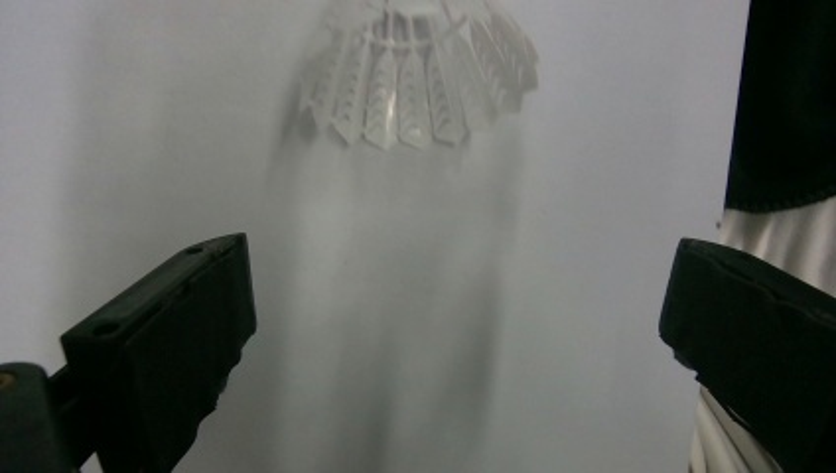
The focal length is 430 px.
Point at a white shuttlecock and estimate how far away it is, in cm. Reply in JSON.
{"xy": [422, 66], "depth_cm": 14.8}
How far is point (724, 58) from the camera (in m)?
0.163
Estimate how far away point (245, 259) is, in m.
0.088
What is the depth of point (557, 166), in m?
0.156
